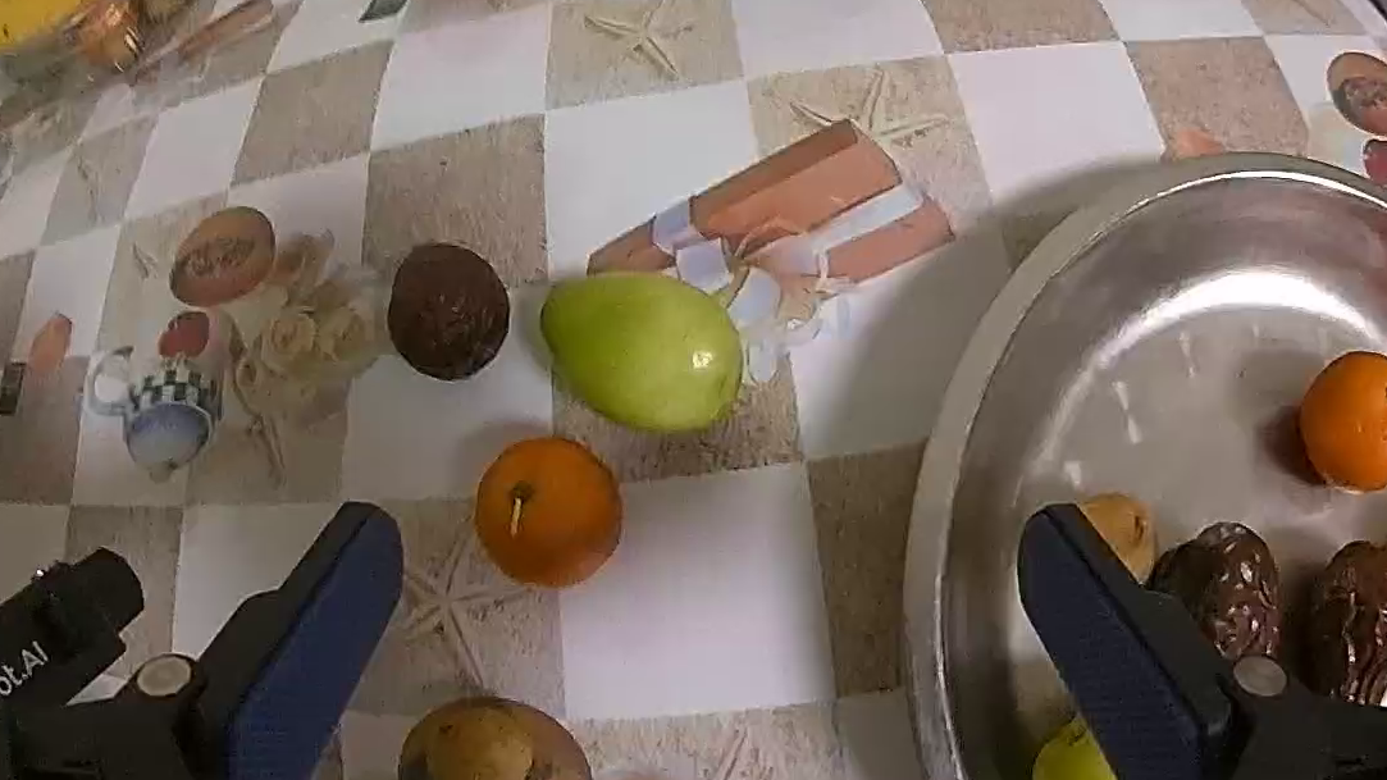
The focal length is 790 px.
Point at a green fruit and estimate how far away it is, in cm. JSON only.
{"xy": [640, 345], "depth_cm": 18.3}
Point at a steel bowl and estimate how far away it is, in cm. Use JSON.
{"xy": [1145, 357], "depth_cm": 19.6}
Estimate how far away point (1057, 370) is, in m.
0.189
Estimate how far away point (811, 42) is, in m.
0.255
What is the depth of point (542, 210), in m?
0.241
